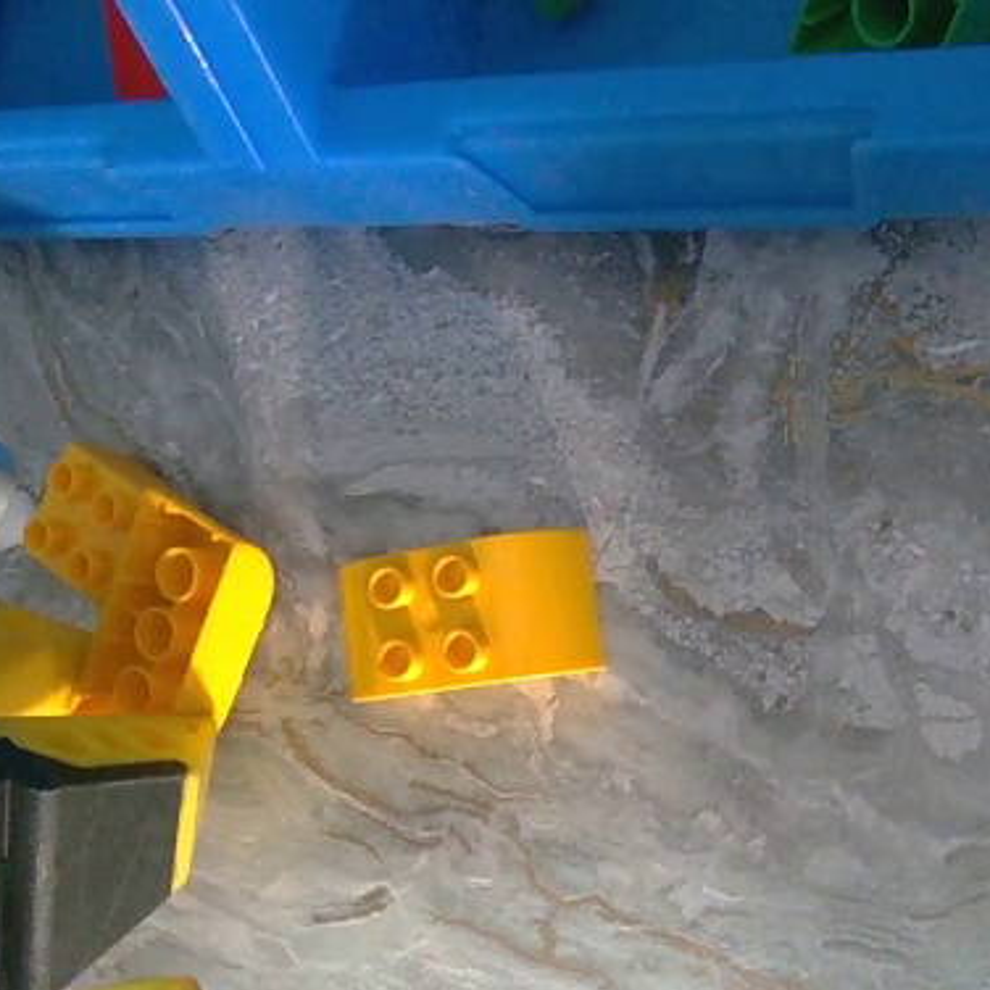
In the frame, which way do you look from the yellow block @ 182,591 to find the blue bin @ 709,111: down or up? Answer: Up
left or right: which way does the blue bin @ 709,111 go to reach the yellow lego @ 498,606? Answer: Left
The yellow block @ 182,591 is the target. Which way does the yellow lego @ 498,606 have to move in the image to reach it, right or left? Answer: Left
